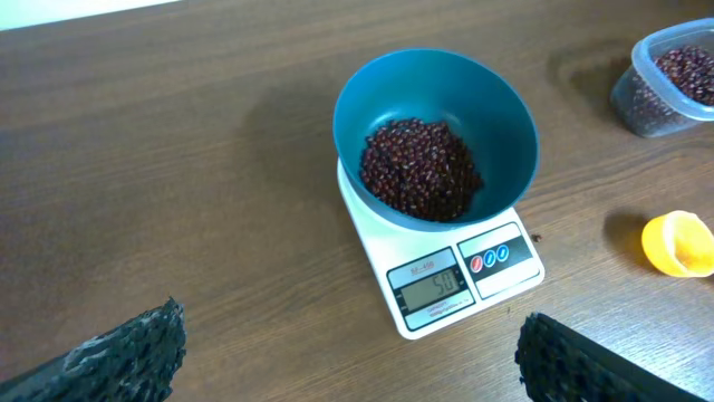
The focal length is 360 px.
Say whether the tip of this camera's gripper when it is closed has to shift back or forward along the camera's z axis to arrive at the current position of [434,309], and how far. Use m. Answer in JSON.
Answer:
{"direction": "forward", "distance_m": 0.225}

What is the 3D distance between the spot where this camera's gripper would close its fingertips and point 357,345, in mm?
241

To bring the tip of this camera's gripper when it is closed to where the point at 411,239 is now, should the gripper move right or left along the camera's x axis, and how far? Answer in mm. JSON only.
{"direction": "right", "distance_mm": 50}

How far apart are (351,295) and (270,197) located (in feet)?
0.42

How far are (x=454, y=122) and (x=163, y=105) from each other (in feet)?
1.04

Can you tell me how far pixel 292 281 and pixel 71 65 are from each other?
1.197 feet

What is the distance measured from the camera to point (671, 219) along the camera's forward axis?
13.96 inches

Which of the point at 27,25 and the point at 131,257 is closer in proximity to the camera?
the point at 131,257

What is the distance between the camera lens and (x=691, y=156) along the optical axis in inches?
17.26

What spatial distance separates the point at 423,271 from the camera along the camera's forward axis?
0.33 meters

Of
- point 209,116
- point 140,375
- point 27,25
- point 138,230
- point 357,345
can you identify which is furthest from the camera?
point 27,25

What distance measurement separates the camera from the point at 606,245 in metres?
0.38

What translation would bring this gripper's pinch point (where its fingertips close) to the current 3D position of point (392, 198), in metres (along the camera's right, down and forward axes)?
(0.032, -0.037, 0.236)

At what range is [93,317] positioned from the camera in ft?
1.01

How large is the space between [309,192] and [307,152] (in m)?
0.05

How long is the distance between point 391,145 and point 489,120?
0.10 m

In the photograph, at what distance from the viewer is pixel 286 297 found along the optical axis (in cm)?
32.8

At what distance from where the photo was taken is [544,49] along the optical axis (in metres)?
0.49

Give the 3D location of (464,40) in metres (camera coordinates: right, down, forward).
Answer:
(0.144, -0.217, 0.486)

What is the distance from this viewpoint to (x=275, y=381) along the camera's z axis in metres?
0.30

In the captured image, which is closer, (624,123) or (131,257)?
(131,257)

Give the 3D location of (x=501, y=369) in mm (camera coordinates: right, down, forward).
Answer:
(128, 149, 320)

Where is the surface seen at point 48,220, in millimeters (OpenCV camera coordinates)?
(-292, 18, 338)

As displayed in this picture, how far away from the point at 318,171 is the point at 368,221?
0.282ft

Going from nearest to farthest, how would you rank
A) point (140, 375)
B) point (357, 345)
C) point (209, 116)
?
1. point (140, 375)
2. point (357, 345)
3. point (209, 116)

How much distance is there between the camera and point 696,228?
0.36 m

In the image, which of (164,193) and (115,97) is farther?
(115,97)
